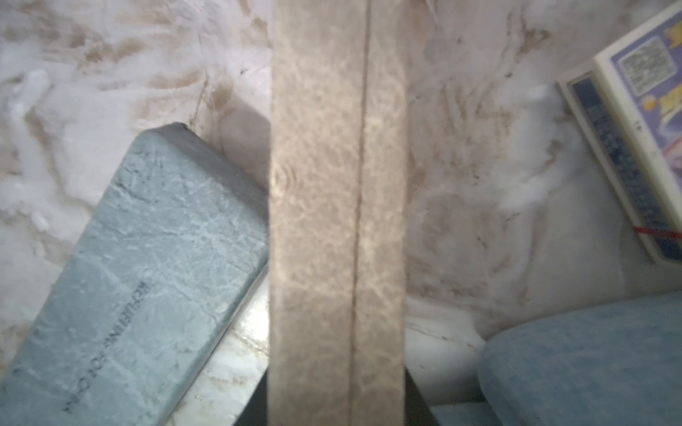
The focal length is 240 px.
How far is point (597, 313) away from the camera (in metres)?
0.104

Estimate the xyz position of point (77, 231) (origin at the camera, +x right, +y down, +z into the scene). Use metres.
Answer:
(-0.141, 0.010, 0.130)

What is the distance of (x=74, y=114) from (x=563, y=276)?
249 millimetres

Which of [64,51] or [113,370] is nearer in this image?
[113,370]

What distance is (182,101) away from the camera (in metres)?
0.117

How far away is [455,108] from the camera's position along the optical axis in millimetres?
106

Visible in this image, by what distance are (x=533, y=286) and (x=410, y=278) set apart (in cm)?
5.5

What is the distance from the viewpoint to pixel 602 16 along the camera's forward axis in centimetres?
9.7

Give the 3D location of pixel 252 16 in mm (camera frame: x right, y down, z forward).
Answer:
(-39, -84, 110)

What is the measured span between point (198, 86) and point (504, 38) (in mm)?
139

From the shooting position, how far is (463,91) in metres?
0.105

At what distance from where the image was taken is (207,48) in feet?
0.372

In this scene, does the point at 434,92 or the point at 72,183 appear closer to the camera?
the point at 434,92

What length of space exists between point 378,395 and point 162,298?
0.085 m

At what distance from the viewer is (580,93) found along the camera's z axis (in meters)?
0.095

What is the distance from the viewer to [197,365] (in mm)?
96

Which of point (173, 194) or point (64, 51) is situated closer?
point (173, 194)
